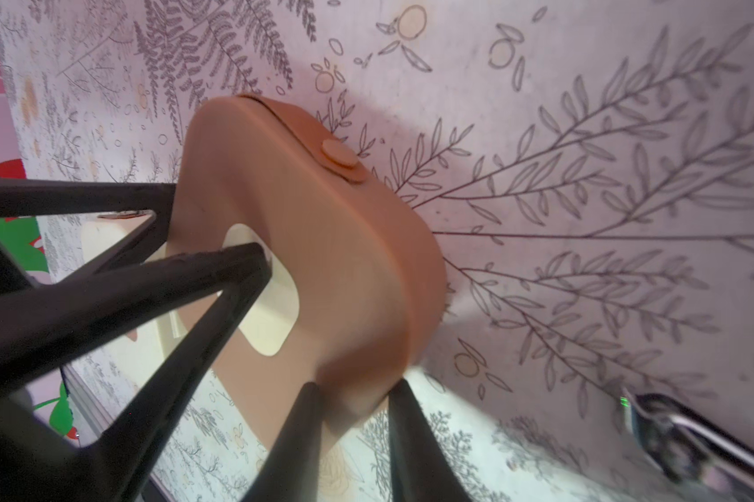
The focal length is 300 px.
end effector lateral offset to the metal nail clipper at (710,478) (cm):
right by 6.8
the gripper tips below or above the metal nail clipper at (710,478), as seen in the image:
above
